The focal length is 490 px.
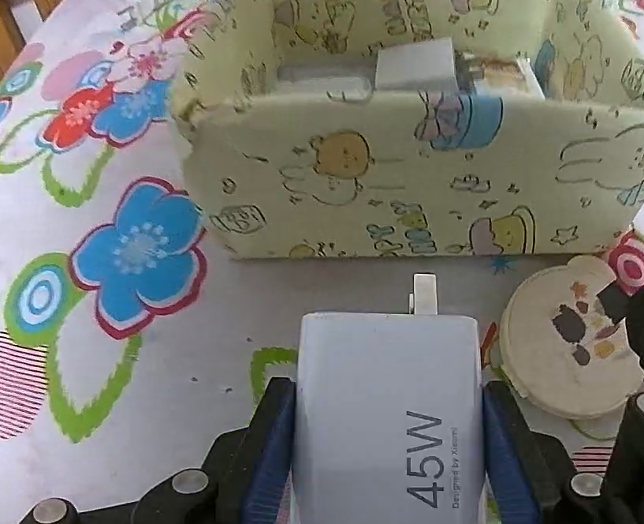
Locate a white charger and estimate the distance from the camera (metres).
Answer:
(391, 424), 0.106 metres

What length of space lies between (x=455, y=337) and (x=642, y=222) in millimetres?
193

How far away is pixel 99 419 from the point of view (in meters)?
0.202

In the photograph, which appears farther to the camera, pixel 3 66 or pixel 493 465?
pixel 3 66

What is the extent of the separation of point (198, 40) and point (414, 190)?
10.6 centimetres

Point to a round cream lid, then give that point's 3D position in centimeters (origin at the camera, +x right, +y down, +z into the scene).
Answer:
[572, 349], at (11.0, 3.9, 19.2)

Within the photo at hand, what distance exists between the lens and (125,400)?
0.206 metres

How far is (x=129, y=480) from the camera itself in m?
0.187

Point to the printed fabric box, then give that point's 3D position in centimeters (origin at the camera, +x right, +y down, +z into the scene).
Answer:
[426,179], at (3.8, -3.0, 17.3)

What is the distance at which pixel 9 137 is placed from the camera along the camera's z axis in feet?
1.041

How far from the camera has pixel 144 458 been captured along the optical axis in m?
0.192

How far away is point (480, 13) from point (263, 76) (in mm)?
135

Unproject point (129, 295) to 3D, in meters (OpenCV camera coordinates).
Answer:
(-0.099, 0.017, 0.235)

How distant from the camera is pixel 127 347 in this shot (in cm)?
22.0

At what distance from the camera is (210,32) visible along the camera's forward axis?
0.607 feet

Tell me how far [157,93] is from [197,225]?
0.430ft

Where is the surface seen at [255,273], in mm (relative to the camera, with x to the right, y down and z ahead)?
(-32, 6, 235)

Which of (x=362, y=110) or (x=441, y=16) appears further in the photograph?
(x=441, y=16)

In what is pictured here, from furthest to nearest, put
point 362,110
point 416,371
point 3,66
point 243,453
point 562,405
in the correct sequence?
point 3,66 > point 562,405 > point 362,110 > point 416,371 > point 243,453

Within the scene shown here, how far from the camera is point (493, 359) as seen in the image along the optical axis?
0.202 meters
